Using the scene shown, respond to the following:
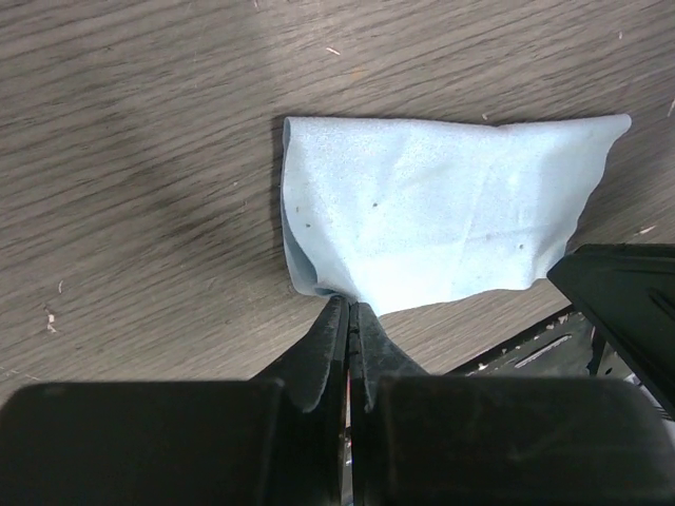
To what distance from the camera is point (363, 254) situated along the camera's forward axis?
15.2 cm

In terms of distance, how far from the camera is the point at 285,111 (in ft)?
0.383

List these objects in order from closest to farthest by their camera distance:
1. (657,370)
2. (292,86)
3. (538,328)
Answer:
1. (292,86)
2. (657,370)
3. (538,328)

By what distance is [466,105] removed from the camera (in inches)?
5.47

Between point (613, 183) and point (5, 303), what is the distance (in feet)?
0.719

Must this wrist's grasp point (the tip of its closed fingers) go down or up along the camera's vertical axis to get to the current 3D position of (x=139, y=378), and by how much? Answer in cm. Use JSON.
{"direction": "down", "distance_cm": 2.2}

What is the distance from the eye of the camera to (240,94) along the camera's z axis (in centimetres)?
11.0

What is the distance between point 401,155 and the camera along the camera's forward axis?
135 mm

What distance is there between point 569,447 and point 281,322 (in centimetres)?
12.9

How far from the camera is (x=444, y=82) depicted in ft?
0.431

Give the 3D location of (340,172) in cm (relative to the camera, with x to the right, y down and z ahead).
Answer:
(0.1, -2.3, 13.0)

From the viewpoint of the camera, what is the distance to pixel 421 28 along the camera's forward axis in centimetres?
12.0

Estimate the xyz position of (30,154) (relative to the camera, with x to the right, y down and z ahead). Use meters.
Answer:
(-0.066, -0.021, 0.099)

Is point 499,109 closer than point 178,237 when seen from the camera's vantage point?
No

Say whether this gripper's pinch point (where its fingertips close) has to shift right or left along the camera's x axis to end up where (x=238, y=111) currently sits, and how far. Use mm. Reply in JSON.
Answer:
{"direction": "left", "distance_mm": 27}

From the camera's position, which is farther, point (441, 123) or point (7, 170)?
point (441, 123)

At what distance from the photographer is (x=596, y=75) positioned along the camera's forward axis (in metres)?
0.154

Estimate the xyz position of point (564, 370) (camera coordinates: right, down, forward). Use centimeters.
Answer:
(13.8, 7.1, 26.9)

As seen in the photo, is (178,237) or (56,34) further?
(178,237)

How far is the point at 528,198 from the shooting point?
0.170 meters

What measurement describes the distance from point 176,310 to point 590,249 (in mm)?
160

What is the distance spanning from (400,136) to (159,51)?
66mm

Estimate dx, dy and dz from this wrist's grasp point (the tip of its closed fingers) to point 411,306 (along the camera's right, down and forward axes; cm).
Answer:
(2.6, 0.2, 2.8)

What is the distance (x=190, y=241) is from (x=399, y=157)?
64mm

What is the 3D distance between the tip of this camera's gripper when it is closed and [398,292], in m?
0.028

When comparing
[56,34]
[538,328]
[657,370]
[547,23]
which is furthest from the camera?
[538,328]

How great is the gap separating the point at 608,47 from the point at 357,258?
11.1 centimetres
